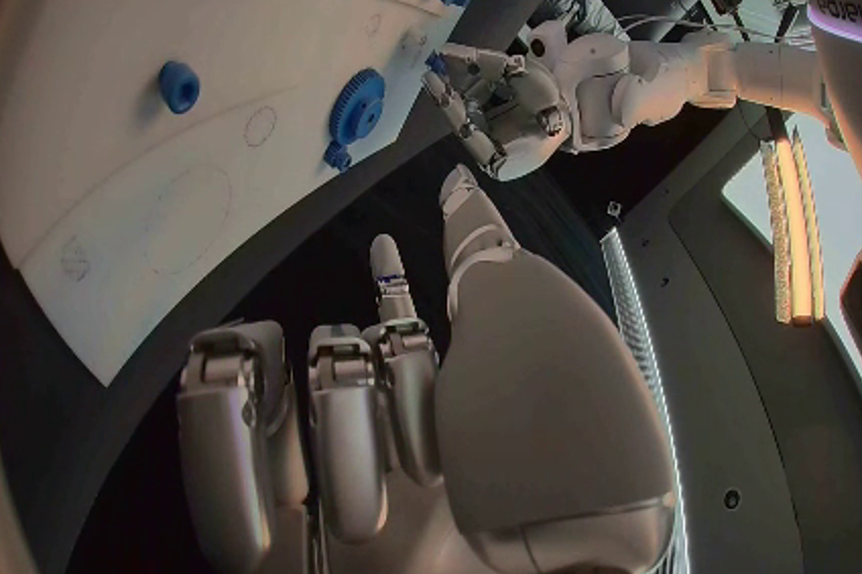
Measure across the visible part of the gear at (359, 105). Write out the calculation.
True span ≈ 6.0 cm
Edge pixels: (339, 146), (376, 71)
Span in pixels = √((376 - 339)² + (146 - 71)²) = 84 px
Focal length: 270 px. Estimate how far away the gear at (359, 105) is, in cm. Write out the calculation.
Depth = focal length × true span / span in pixels = 270 × 6.0 / 84 = 19.3 cm
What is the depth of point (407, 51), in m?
0.23
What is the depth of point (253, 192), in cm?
15.8
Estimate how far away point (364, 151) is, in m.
0.31
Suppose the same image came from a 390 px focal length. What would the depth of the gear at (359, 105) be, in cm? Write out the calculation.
Depth = focal length × true span / span in pixels = 390 × 6.0 / 84 = 27.9 cm
